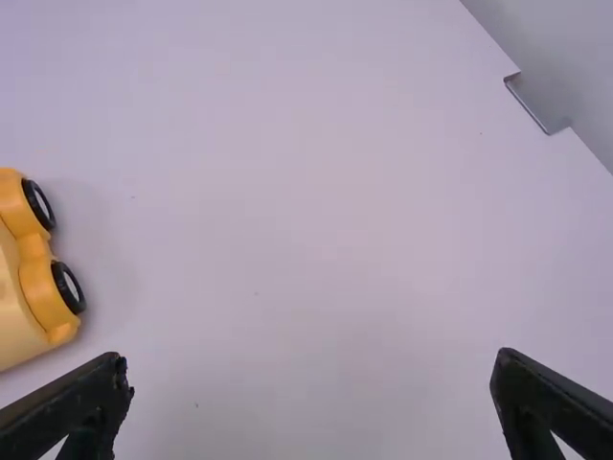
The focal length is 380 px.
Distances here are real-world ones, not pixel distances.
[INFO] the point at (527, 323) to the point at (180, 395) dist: 8 in
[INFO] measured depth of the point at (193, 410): 7 in
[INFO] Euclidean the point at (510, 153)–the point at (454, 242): 4 in
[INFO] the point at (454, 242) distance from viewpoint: 10 in
